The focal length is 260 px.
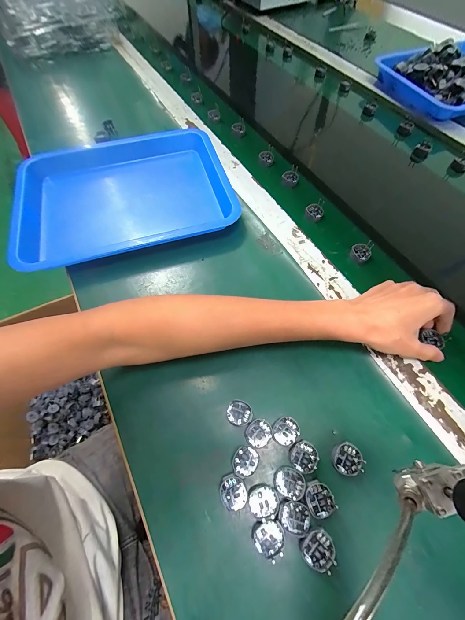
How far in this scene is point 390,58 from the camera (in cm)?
63.9

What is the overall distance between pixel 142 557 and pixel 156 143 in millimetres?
700

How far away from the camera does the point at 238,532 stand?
0.776ft

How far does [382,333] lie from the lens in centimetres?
26.7

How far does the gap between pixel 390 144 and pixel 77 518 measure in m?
0.906

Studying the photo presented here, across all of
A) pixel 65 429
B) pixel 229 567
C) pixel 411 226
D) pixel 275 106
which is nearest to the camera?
pixel 229 567

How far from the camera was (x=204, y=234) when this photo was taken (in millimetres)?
412

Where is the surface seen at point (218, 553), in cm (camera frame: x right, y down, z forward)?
(-1.3, 21.8, 23.2)

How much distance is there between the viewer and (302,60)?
1030 millimetres

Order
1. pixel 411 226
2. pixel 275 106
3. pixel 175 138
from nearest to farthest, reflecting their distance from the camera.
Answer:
pixel 175 138
pixel 411 226
pixel 275 106

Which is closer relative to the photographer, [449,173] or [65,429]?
[449,173]

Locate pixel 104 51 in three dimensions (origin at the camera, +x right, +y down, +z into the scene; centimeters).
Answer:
(-38.9, -78.5, 79.1)

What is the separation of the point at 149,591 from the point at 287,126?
1.674 m

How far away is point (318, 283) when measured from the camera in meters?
0.364

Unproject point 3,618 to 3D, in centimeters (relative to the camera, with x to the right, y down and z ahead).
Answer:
(-18.1, 24.4, 20.5)

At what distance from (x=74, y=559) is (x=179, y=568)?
0.622 feet

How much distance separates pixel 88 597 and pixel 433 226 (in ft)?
2.768

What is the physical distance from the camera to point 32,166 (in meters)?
0.482

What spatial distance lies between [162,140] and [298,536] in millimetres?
611

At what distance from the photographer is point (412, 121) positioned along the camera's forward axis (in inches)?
21.14

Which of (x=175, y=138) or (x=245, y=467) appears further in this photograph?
(x=175, y=138)

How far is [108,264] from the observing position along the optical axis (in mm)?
387

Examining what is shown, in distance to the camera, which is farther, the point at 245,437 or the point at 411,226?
the point at 411,226
